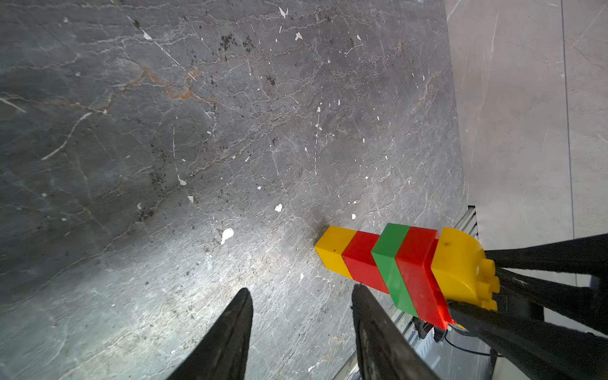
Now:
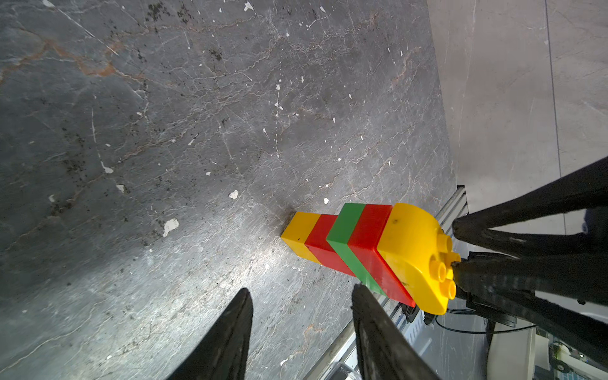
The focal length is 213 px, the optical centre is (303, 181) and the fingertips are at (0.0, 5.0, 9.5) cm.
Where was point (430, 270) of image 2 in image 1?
[476, 290]
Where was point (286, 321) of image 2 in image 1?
[315, 329]
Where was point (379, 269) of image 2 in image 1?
[420, 285]
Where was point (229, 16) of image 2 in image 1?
[283, 45]
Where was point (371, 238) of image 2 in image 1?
[419, 256]
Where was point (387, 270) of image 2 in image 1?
[430, 287]
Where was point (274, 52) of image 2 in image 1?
[317, 78]
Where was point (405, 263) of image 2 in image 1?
[456, 281]
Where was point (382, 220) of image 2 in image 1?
[430, 241]
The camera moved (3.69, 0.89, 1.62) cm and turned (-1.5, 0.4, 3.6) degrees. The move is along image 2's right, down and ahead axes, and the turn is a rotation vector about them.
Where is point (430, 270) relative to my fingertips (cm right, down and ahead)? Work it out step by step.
Match in image 1: (476, 290)
Lens distortion: small
With the camera's turn undone = (476, 290) rotated by (1.5, -0.4, -3.6) degrees = (478, 272)
Parallax in x = 478 − 430 = 48 px
Pixels from centre = 478 − 303 = 175 px
Depth = (focal length × move right − pixels from centre × move ahead) / parallax = (213 × 3.69 − 175 × 1.62) / 48 = (785.97 − 283.5) / 48 = 502.47 / 48 = 10.5 cm
Right of the camera ≈ 6.3 cm
Down from the camera ≈ 4.1 cm
Offset = (right, down, depth) − fingertips = (6.3, 4.1, 10.5) − (0.0, 5.0, 9.5) = (6.3, -0.9, 1.0) cm
If I closed now, would that point be between the fingertips? no
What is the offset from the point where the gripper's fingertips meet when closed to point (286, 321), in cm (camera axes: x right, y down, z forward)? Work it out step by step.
Match in image 1: (315, 329)
Lens distortion: small
With the camera's turn undone = (315, 329) rotated by (1.5, -0.4, -3.6) degrees = (322, 320)
Parallax in x = 322 − 286 = 36 px
Pixels from centre = 322 − 303 = 19 px
Depth = (focal length × move right − pixels from centre × move ahead) / parallax = (213 × 3.69 − 19 × 1.62) / 36 = (785.97 − 30.78) / 36 = 755.19 / 36 = 21.0 cm
Right of the camera ≈ -1.6 cm
Down from the camera ≈ 12.9 cm
Offset = (right, down, depth) − fingertips = (-1.6, 12.9, 21.0) − (0.0, 5.0, 9.5) = (-1.6, 7.9, 11.5) cm
If I closed now, would that point be between the fingertips? no
